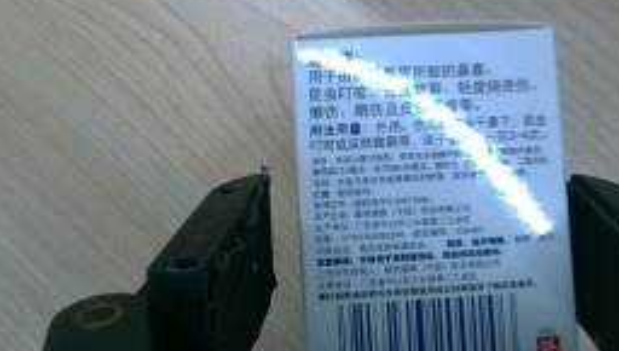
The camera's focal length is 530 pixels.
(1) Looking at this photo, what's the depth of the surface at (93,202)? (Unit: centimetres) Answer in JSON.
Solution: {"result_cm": 13.9}
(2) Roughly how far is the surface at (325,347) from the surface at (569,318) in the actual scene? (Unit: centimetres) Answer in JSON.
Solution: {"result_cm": 4.0}
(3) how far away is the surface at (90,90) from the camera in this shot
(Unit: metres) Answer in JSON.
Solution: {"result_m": 0.141}
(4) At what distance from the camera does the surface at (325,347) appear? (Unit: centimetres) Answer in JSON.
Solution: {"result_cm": 9.0}
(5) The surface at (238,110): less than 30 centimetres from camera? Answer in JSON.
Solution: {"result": true}
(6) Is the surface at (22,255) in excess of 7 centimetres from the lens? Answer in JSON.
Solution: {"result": true}
